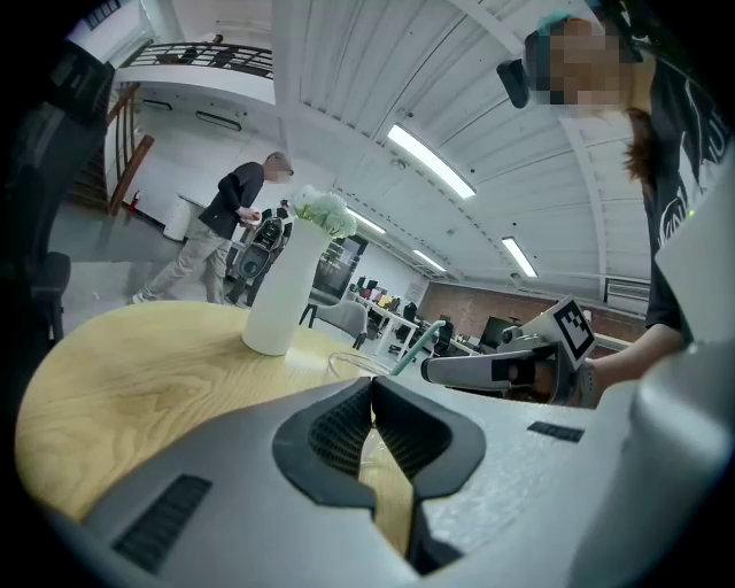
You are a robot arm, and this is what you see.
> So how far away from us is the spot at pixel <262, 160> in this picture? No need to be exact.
approx. 2.7 m
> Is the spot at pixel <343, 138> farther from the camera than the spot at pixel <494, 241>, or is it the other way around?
the spot at pixel <494, 241>
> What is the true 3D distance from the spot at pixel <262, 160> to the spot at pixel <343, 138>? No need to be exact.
approx. 1.9 m
